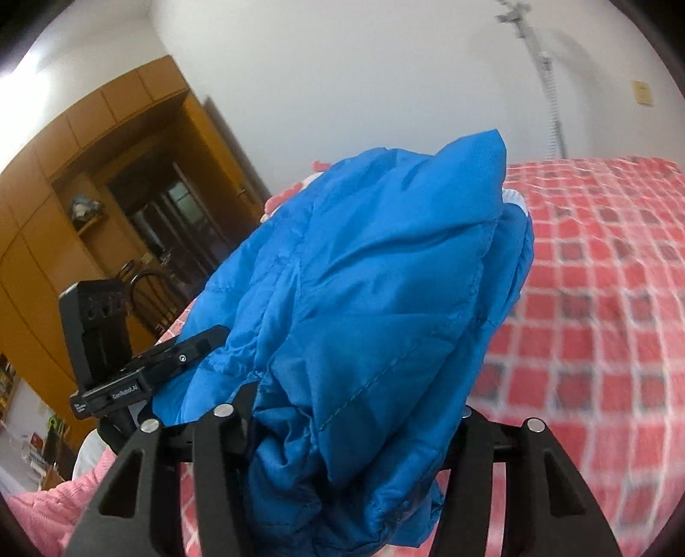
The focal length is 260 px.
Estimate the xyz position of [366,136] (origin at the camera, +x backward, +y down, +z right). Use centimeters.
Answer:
(-130.0, -78.0, 12.9)

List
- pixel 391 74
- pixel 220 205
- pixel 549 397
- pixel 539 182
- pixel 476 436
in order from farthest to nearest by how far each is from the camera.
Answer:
pixel 220 205 → pixel 391 74 → pixel 539 182 → pixel 549 397 → pixel 476 436

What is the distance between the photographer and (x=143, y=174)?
82.70 inches

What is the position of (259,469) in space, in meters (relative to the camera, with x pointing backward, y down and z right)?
(-0.062, 0.057, -0.025)

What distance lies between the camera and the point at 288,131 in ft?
4.969

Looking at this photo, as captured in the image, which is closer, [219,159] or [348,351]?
[348,351]

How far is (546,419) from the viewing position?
14.9 centimetres

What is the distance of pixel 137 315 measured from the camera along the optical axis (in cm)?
144.8

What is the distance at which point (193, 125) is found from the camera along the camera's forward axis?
1606 mm

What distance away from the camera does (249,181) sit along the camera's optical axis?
2.010 metres

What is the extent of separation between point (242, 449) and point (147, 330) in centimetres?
201.3

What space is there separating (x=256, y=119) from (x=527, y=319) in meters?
1.928

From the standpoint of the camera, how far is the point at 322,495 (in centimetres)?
6.4

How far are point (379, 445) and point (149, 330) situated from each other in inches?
80.34

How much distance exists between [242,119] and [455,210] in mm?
2040

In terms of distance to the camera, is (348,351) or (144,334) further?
(144,334)

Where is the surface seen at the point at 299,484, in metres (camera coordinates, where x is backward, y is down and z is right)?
(-0.060, 0.061, -0.013)

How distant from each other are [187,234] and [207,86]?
82.61 inches

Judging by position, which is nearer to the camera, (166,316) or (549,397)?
(549,397)

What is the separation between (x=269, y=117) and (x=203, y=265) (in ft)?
8.088

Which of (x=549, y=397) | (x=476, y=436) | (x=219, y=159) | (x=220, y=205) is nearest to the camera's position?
(x=476, y=436)

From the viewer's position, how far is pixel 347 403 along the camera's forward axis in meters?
0.066

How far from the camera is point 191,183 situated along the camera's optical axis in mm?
2399
